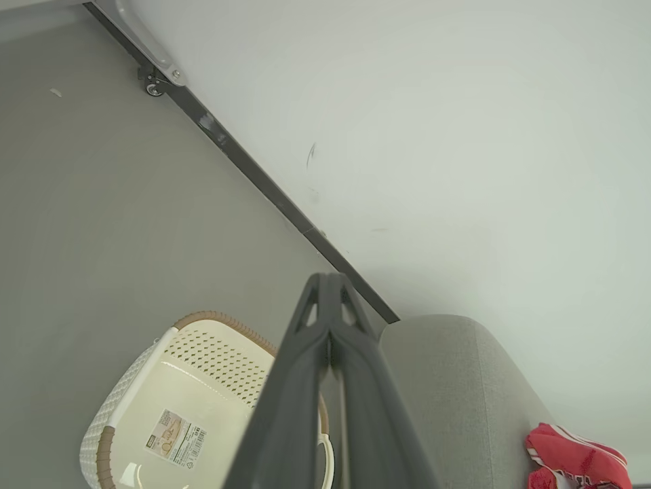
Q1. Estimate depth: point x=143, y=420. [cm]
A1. 46.8 cm

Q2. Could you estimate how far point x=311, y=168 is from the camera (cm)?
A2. 84.8 cm

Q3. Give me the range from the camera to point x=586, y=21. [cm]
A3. 55.9 cm

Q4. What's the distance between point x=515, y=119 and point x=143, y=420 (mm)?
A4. 869 mm

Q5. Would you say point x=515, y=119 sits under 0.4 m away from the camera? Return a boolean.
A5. false

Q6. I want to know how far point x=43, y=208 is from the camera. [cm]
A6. 49.8 cm

